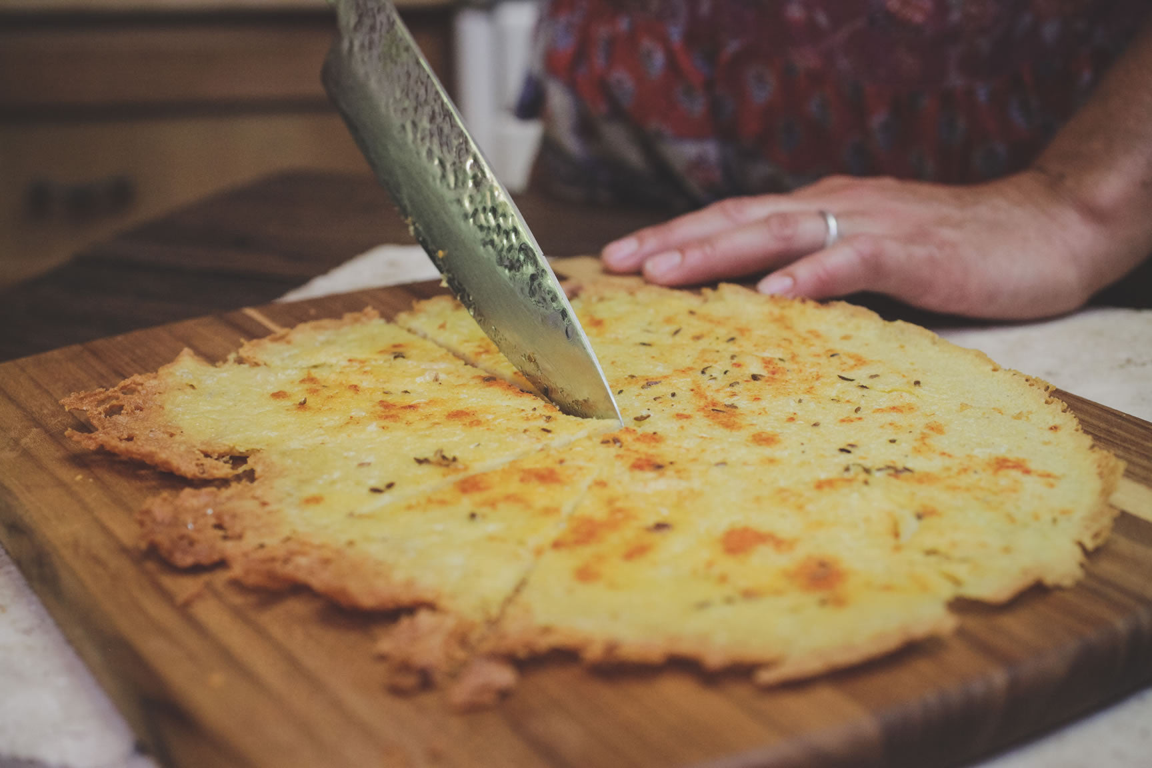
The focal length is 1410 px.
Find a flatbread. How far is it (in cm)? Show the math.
Position in the image: (645, 513)
Opposite edges: (81, 440), (1113, 489)
Size in the image = √((1113 - 81)² + (489 - 440)²) = 1033 px
Actual size ≈ 27.5 cm
Distance = focal length · actual size / size in the image = 1410 · 27.5 / 1033 = 37.5 cm
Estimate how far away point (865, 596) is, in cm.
33.3
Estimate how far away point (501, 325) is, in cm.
43.0
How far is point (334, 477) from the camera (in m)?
0.378
